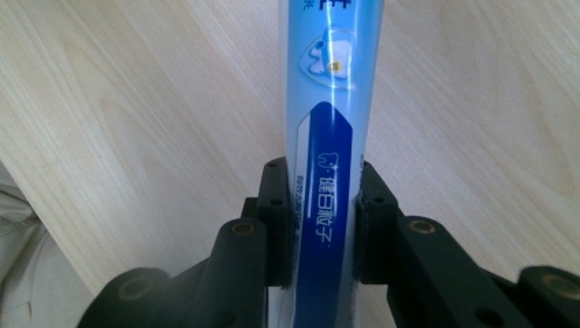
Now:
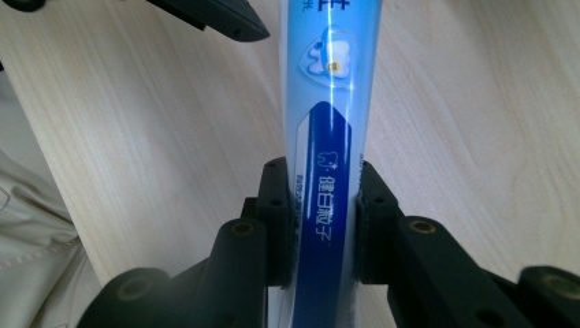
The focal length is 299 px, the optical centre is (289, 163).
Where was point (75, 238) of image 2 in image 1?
[31, 218]
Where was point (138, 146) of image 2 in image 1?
[56, 59]
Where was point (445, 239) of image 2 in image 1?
on the gripper
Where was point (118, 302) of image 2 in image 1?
on the gripper
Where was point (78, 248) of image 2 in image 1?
[35, 229]
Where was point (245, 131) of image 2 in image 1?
[164, 22]
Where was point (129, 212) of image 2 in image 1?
[56, 131]
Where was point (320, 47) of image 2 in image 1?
moved
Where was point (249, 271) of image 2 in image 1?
on the gripper
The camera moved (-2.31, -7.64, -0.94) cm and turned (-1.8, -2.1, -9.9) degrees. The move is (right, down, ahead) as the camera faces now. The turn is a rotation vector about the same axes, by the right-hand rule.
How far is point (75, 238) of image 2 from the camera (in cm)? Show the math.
In image 1: (31, 218)
Lens distortion: small
Without the rotation = (31, 218) rotated by (1.8, 2.1, 9.9) degrees = (46, 164)
Shift in y = 164 − 238 = -74 px
Pixels from centre = 164 − 163 = 1 px
Depth = (focal length × move down − pixels from centre × move ahead) / shift = (299 × (-7.64) − 1 × (-0.94)) / (-74) = (-2284.36 − (-0.94)) / (-74) = -2283.42 / (-74) = 30.9 cm
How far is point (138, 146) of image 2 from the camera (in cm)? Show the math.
In image 1: (56, 59)
Lens distortion: small
Without the rotation = (56, 59) rotated by (1.8, 2.1, 9.9) degrees = (92, 14)
Shift in y = 14 − 146 = -132 px
Pixels from centre = 14 − 163 = -149 px
Depth = (focal length × move down − pixels from centre × move ahead) / shift = (299 × (-7.64) − (-149) × (-0.94)) / (-132) = (-2284.36 − 140.06) / (-132) = -2424.42 / (-132) = 18.4 cm
